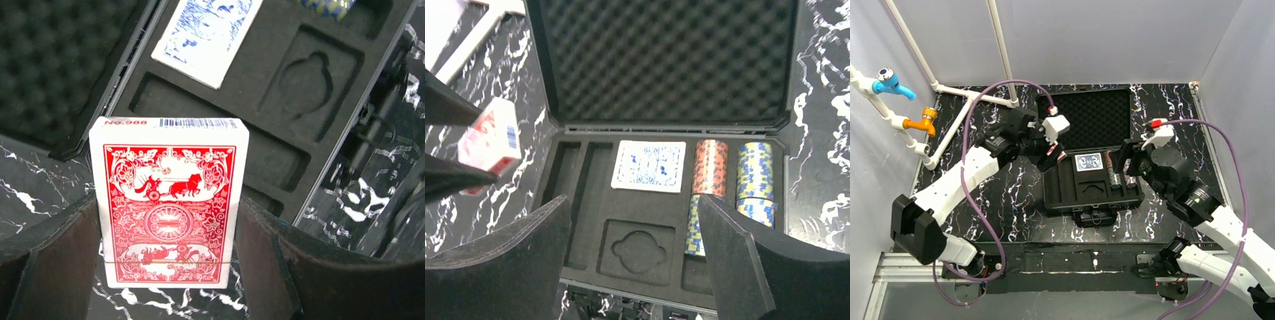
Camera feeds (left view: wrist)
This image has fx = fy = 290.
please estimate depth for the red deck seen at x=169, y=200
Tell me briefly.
12.8 cm or so.
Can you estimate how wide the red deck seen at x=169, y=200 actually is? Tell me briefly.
Somewhere near 6.2 cm.
